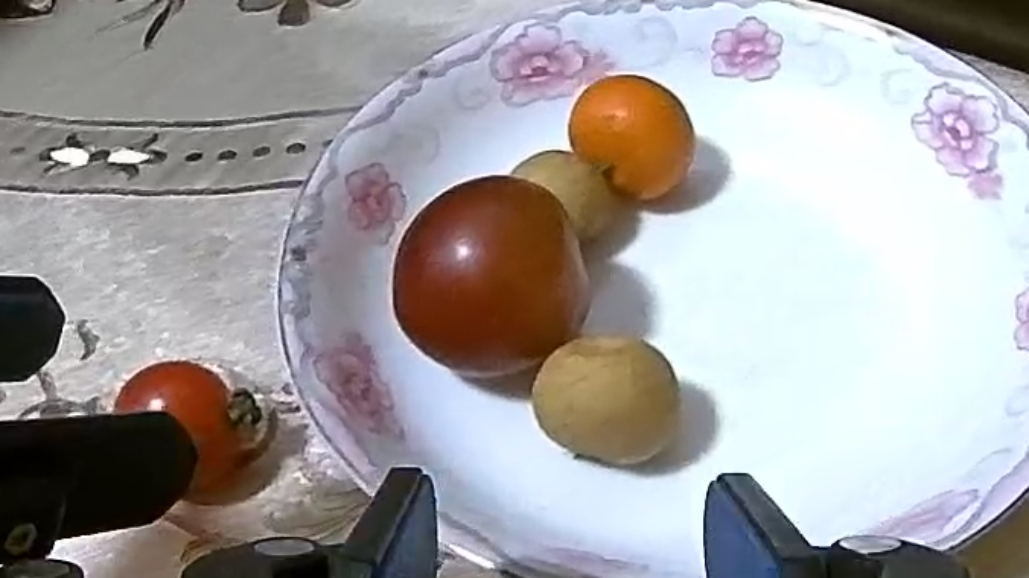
Query: How much jaw opening does the dark red tomato near (490,282) require? [mm] Tell me briefly.
Result: 40 millimetres or so.
Query: Is the white floral plate near (871,282) farther from the camera than the dark red tomato near (490,282), or is it the other way around? Tell me briefly.
Result: The white floral plate is the more distant one.
